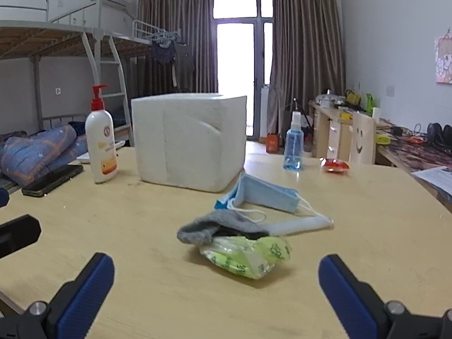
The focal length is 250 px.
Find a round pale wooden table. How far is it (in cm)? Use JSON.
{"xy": [296, 313], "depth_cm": 19.1}
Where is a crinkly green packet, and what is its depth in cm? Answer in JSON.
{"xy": [248, 252], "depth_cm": 22.4}
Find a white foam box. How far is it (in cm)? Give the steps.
Location: (189, 143)
Edges: (188, 93), (188, 188)
Size in pixels = 188 - 93 = 95 px
Physical size ~ 16.5 cm
Depth = focal length * physical size / size in pixels = 250 * 16.5 / 95 = 43.4 cm
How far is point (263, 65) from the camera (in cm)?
348.4
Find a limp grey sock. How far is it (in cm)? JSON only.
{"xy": [215, 227], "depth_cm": 25.7}
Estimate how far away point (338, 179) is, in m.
0.480
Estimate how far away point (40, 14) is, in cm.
173.2
